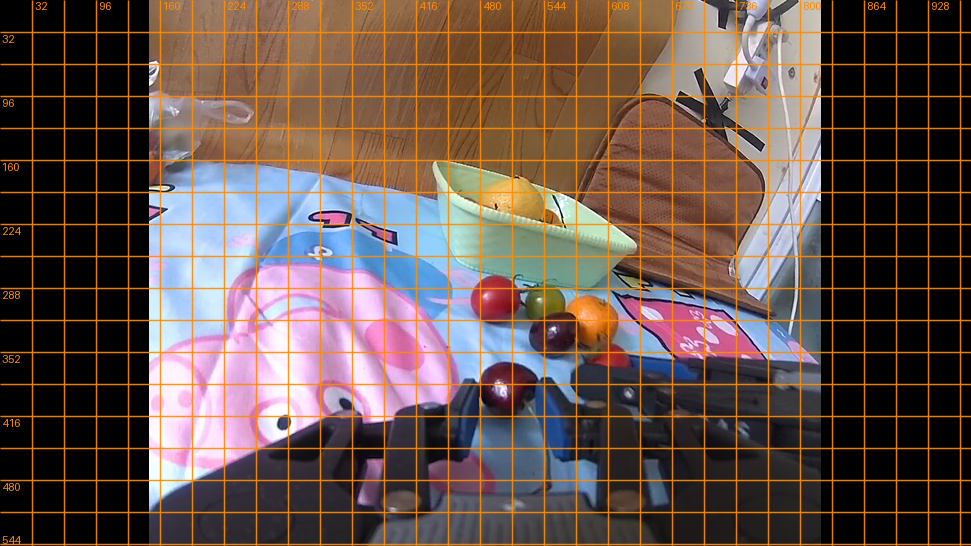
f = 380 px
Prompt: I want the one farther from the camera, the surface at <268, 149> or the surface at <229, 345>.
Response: The surface at <268, 149>

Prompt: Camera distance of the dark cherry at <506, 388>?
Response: ~146 mm

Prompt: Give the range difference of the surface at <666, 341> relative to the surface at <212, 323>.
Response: ~136 mm

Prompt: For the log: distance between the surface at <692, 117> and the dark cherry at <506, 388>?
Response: ~519 mm

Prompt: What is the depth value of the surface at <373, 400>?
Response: ~151 mm

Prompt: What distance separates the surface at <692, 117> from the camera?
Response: ~469 mm

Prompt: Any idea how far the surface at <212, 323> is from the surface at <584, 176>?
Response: ~470 mm

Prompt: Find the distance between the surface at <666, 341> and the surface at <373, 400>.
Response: ~241 mm

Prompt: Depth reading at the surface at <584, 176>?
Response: ~502 mm

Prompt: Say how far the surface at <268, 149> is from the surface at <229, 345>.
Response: ~330 mm

